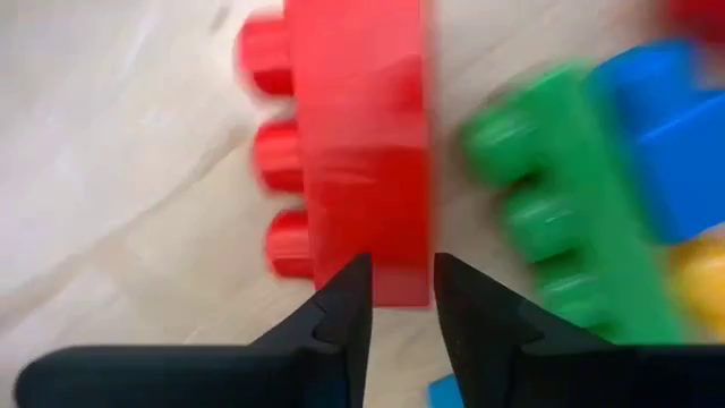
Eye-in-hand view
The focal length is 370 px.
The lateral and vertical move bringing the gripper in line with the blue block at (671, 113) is 3 inches right and 2 inches up.
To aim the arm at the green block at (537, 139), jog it 2 inches right and 1 inch up.
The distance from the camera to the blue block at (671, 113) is 4 inches.
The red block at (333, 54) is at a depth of 4 inches.
